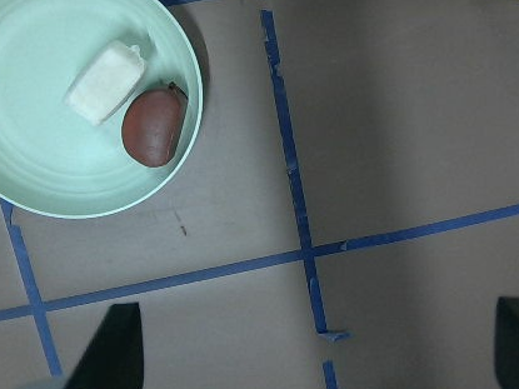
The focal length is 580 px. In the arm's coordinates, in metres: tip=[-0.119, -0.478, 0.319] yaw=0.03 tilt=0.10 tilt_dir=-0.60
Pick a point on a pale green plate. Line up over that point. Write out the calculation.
Pale green plate: at (25, 34)
Where the gripper would land: (253, 109)
Error right in the picture ≈ -0.176 m
Error up in the picture ≈ 0.068 m
Picture right, in the arm's axes = (cos(yaw), sin(yaw)) = (cos(0.03), sin(0.03)) = (1.000, 0.030)
Picture up, in the arm's axes = (-sin(yaw), cos(yaw)) = (-0.030, 1.000)
Move = error right · picture right + error up · picture up = -0.176 · (1.000, 0.030) + 0.068 · (-0.030, 1.000) = (-0.178, 0.063) m
New position = tip + move = (-0.119, -0.478) + (-0.178, 0.063) = (-0.297, -0.415) m
Length of the move = √((-0.178)² + 0.063²) = 0.189 m
Lined up before the move (within 0.02 m)? 0.189 ≥ 0.02, so no
